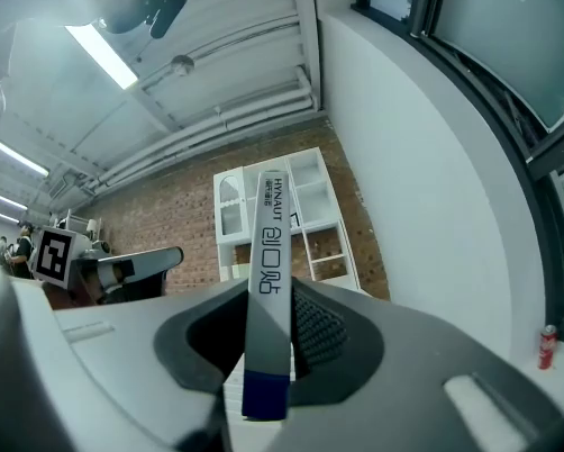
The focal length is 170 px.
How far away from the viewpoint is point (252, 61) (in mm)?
1232

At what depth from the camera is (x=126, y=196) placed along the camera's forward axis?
216.1cm

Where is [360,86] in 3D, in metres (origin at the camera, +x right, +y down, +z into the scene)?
(0.532, -0.889, 0.826)

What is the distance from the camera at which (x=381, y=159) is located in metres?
0.96

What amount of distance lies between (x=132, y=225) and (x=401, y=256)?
3159 millimetres

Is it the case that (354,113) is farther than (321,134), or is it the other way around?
(321,134)

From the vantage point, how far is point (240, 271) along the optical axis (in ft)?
4.19

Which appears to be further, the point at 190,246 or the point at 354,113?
the point at 190,246

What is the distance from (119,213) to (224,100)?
2.46 m

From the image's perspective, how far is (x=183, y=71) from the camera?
867 mm

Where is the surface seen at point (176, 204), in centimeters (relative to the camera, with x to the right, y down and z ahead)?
(-131.8, -24.1, 190.2)

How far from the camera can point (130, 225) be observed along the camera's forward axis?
6.609 ft

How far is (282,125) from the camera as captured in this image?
1827mm

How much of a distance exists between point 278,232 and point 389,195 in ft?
3.82

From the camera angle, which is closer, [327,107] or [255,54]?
[255,54]

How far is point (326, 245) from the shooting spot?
1.50m

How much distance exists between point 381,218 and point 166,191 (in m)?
2.48
